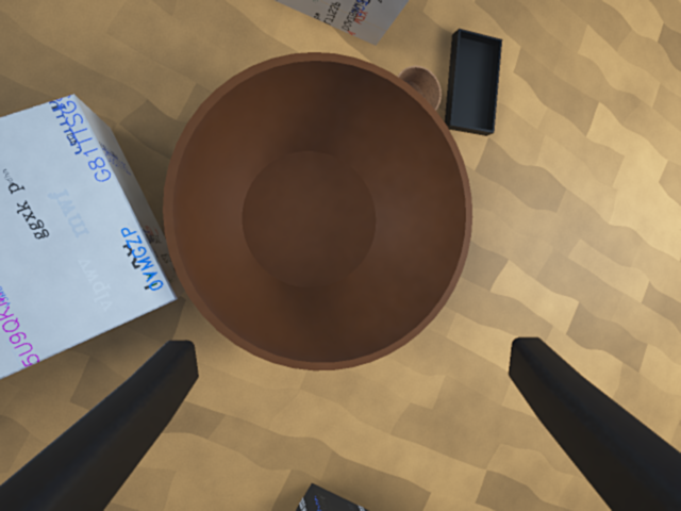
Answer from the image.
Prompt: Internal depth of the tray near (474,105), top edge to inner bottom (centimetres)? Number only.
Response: 0.8

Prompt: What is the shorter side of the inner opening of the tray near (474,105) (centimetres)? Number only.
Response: 3.4

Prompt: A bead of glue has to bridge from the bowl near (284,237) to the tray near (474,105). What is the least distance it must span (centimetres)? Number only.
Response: 5.5

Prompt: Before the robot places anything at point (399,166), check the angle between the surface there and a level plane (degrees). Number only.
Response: 54

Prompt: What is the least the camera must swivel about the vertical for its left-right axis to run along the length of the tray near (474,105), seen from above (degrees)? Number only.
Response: 85

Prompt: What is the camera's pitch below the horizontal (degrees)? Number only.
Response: 75

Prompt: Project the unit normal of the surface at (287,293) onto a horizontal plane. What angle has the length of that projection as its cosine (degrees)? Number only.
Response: 45

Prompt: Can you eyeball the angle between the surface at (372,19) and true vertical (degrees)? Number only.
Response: 0

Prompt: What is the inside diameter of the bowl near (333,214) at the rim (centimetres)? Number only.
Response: 16.1

